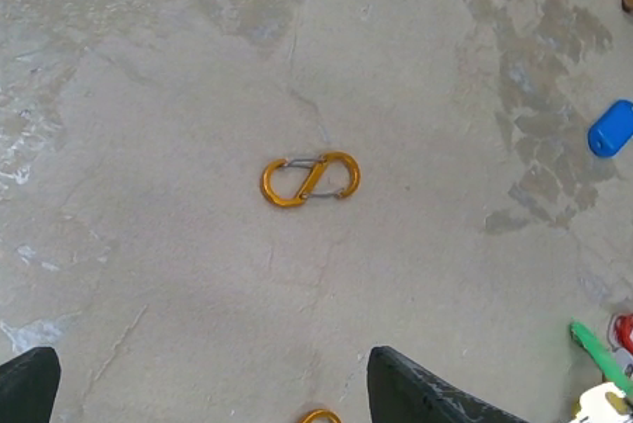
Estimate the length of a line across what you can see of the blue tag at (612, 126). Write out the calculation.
Physical size ≈ 2.3 cm
Edge pixels: (602, 117), (628, 141)
Apparent size = √((628 − 602)² + (141 − 117)²) = 35 px
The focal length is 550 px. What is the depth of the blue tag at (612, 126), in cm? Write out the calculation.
Distance = focal length × physical size ÷ apparent size = 550 × 2.3 ÷ 35 = 36.1 cm
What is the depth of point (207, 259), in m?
0.242
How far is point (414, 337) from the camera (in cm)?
27.6
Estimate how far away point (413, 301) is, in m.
0.277
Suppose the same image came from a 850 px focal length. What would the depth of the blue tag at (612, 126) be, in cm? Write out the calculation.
Distance = focal length × physical size ÷ apparent size = 850 × 2.3 ÷ 35 = 55.9 cm
